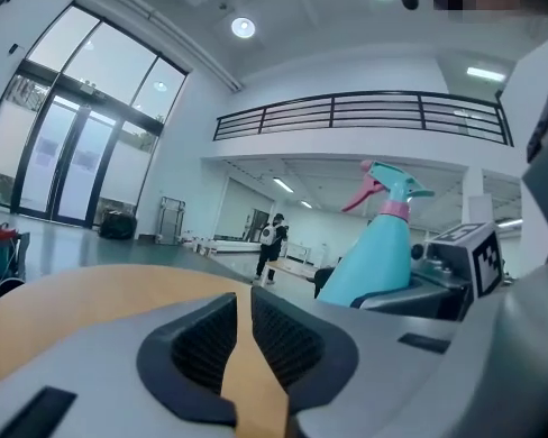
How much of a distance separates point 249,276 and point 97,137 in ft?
13.755

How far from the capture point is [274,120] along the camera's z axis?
3066mm

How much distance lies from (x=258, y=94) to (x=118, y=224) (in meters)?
4.114

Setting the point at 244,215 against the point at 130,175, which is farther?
the point at 244,215

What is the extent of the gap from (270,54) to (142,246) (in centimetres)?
521.2

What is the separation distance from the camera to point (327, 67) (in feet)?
8.852

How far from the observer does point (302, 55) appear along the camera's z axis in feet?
9.001

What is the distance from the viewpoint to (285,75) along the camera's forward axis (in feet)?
10.270

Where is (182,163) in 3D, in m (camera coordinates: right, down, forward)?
(-2.026, -1.255, 3.306)

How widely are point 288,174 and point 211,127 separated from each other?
7.486 ft

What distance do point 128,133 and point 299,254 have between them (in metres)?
6.511

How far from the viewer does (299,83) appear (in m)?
2.947

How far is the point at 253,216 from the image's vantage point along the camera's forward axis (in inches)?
243.16

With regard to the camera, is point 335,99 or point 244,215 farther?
point 244,215

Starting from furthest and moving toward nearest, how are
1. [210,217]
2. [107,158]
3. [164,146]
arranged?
[210,217] → [164,146] → [107,158]

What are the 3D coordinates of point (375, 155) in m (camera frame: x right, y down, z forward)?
(1.362, -0.805, 2.047)

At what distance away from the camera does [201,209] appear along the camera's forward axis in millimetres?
4033

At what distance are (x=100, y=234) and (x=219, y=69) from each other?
4.481 m

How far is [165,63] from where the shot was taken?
2.413 metres

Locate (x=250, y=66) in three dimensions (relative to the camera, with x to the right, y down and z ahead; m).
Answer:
(-0.425, -3.873, 3.355)

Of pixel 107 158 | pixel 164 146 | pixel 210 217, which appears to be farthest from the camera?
pixel 210 217

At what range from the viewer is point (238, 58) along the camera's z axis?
11.455ft

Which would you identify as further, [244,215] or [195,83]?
[244,215]
